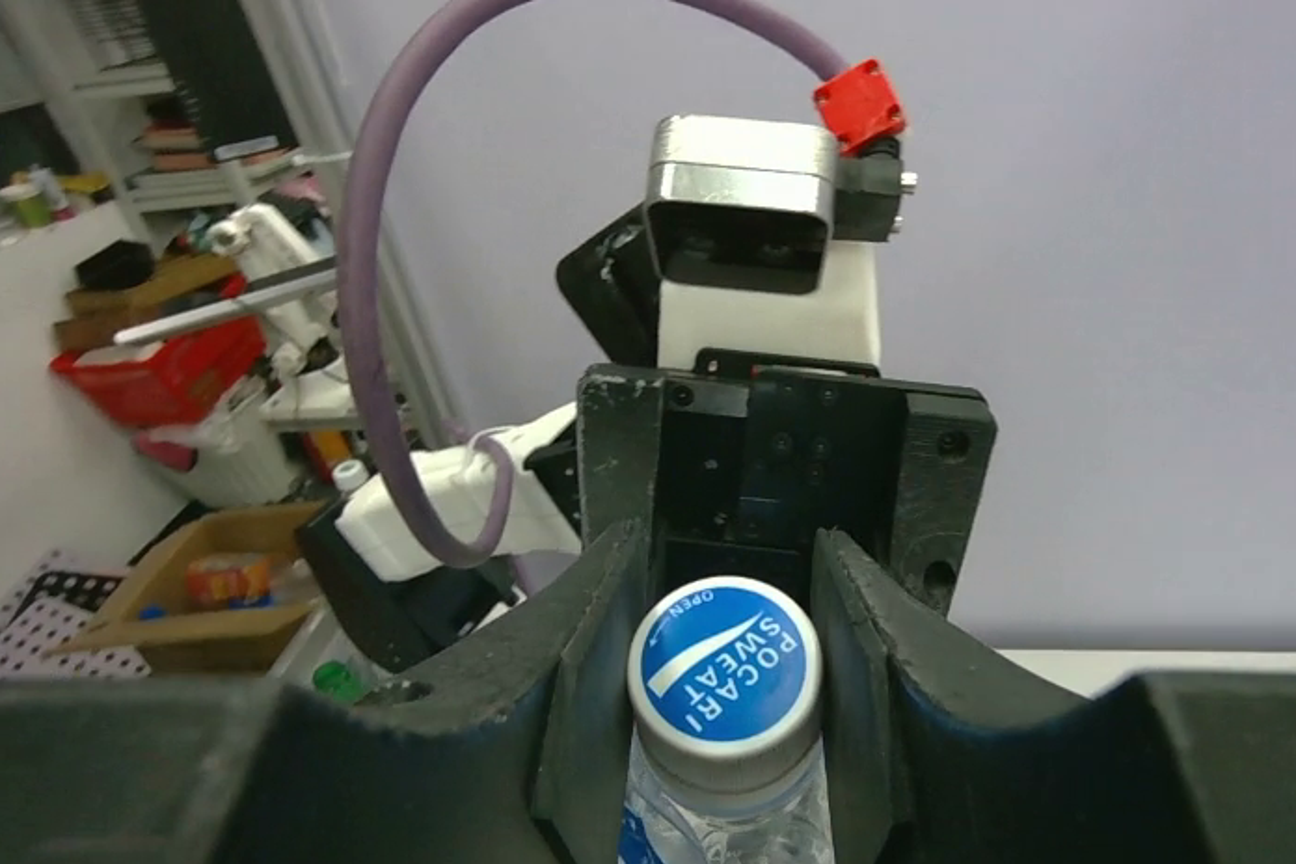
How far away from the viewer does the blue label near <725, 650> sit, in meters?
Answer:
0.118 meters
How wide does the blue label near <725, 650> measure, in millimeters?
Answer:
24 millimeters
